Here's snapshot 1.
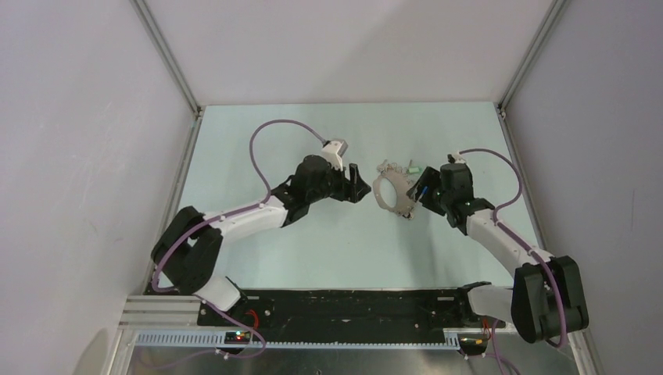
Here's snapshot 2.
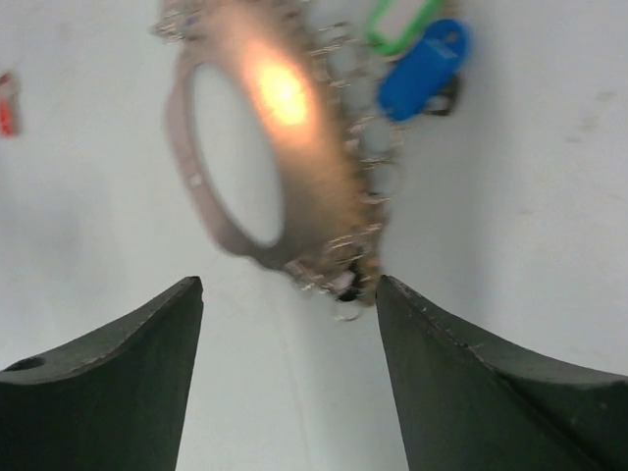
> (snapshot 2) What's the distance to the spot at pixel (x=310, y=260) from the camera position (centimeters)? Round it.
It's about 23 cm away.
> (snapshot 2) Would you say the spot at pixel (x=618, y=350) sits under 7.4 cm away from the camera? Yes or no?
no
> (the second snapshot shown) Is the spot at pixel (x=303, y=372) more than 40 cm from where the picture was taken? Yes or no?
no
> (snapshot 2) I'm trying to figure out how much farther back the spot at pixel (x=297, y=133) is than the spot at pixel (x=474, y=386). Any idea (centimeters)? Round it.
Roughly 15 cm farther from the camera.
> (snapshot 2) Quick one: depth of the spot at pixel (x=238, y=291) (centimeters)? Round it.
The depth is 26 cm.
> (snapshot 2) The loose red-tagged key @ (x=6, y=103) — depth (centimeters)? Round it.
Estimated at 33 cm.
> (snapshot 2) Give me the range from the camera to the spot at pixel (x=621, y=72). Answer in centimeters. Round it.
It's roughly 16 cm from the lens.
